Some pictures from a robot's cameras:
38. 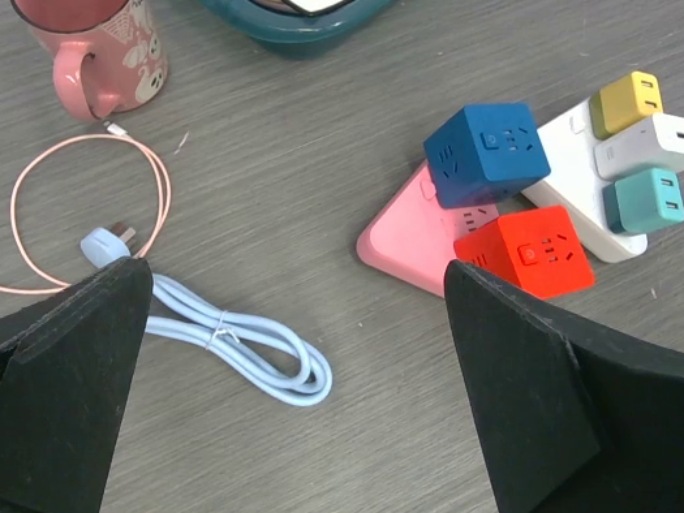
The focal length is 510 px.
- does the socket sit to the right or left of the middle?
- Right
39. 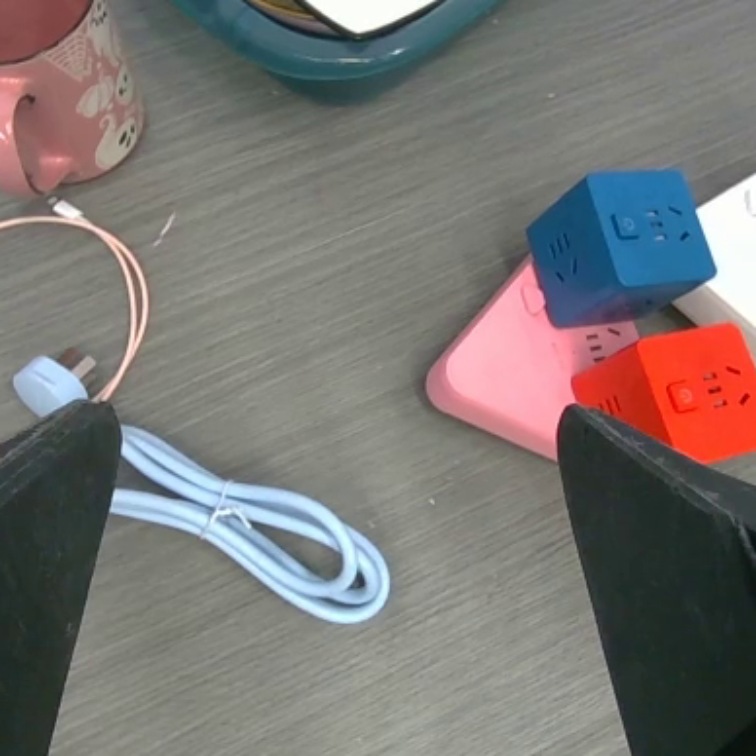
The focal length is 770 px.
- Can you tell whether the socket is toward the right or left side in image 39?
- Right
